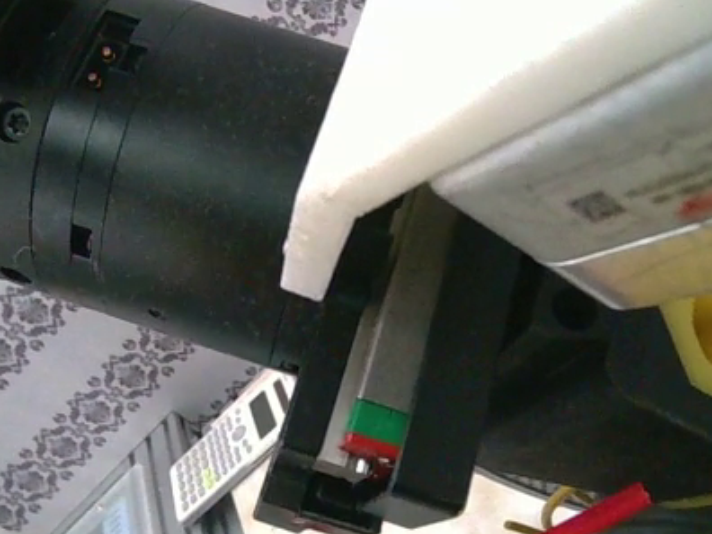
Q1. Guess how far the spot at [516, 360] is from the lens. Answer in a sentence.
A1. Along the camera's viewing axis, the spot at [516, 360] is 103 mm out.

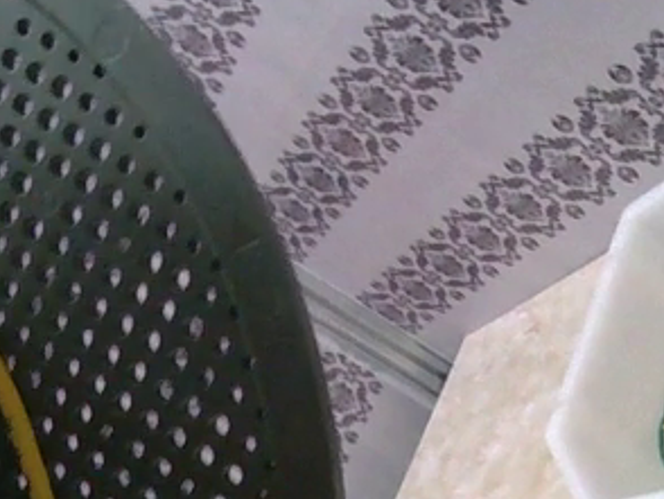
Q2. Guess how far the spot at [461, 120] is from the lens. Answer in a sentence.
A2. Along the camera's viewing axis, the spot at [461, 120] is 630 mm out.

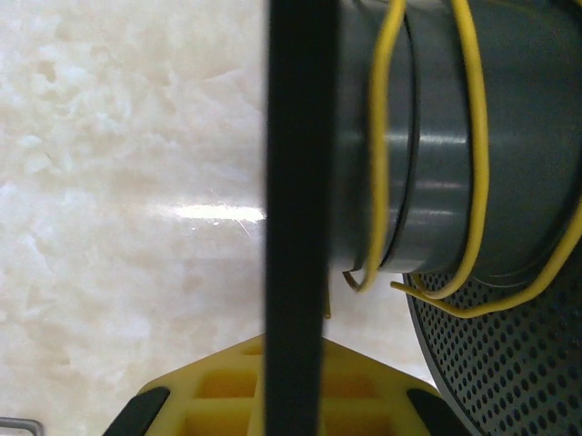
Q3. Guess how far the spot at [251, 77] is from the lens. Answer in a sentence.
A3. Along the camera's viewing axis, the spot at [251, 77] is 216 mm out.

